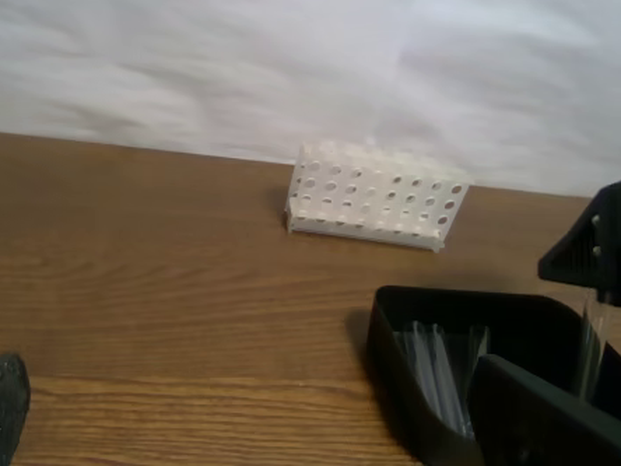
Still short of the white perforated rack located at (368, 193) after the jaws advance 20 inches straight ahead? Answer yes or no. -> no
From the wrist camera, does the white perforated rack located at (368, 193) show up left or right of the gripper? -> For the white perforated rack located at (368, 193), it's right.
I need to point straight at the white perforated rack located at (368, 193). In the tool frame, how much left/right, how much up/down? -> To line the gripper up with the white perforated rack located at (368, 193) in its own frame, it should move 4.3 inches right and 4.9 inches down.
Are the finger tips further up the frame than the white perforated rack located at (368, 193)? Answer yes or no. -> No.
